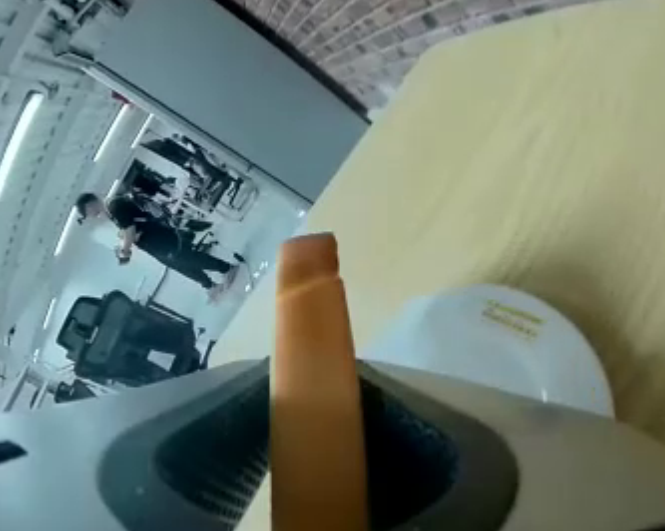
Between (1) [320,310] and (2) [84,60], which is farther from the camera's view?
(2) [84,60]

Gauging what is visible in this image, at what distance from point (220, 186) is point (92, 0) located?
2.663 m

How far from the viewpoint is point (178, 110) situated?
3.636 ft

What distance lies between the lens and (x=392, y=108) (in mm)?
389

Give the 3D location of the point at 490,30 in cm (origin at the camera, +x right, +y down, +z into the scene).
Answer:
(19.7, -27.3, 27.8)

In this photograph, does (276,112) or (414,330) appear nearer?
(414,330)

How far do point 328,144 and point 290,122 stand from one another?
22.6cm

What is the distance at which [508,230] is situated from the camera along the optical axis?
180 mm

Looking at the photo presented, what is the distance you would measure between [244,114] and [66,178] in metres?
4.376

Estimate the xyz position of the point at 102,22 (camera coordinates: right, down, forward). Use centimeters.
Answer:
(-251.0, -259.1, 211.5)

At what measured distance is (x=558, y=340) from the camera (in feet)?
0.403

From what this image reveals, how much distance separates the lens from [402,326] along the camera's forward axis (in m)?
0.201

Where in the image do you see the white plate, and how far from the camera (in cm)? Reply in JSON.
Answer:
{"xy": [518, 348], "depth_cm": 13.7}

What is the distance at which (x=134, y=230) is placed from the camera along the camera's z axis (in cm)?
260.5

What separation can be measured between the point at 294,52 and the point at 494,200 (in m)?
1.496

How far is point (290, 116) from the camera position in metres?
1.305

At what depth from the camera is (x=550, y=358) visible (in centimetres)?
12.3

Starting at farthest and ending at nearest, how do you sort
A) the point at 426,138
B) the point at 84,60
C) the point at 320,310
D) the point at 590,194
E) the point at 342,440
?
1. the point at 84,60
2. the point at 426,138
3. the point at 590,194
4. the point at 320,310
5. the point at 342,440
